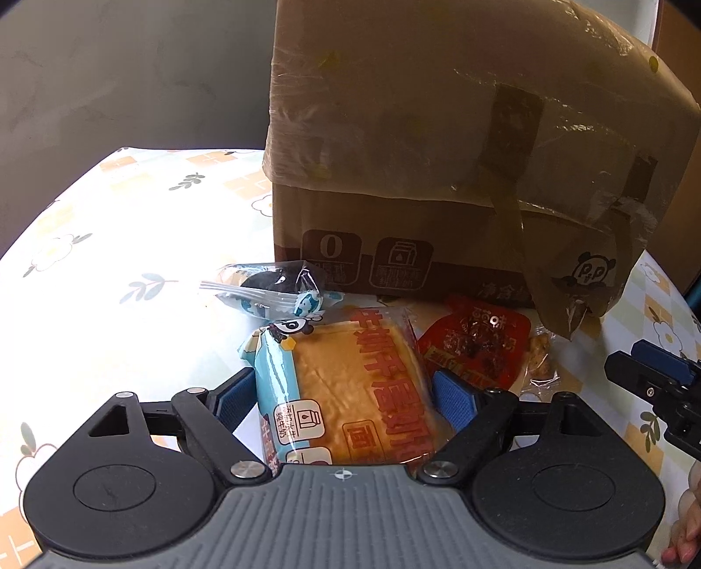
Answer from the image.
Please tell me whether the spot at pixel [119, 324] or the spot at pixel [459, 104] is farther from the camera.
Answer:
the spot at pixel [119, 324]
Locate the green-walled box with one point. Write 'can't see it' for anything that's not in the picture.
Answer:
can't see it
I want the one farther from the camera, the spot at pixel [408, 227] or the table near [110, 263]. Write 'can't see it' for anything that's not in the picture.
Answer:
the table near [110, 263]
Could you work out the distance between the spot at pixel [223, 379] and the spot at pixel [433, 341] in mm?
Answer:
about 126 mm
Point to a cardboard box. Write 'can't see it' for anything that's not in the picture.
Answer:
[438, 153]
